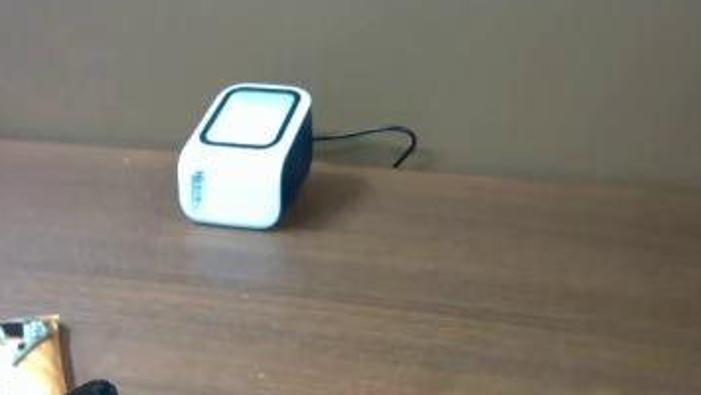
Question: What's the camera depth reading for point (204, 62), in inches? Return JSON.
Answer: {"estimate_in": 26.0}

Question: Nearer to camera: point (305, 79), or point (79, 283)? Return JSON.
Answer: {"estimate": "point (79, 283)"}

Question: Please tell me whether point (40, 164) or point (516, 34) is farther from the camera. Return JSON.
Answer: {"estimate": "point (40, 164)"}

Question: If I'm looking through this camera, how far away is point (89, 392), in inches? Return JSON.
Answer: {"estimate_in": 3.7}

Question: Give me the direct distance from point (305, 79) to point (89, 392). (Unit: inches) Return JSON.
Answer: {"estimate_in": 22.2}

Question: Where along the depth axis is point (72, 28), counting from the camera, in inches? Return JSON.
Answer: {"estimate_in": 26.9}

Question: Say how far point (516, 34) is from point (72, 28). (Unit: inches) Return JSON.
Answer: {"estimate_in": 17.6}

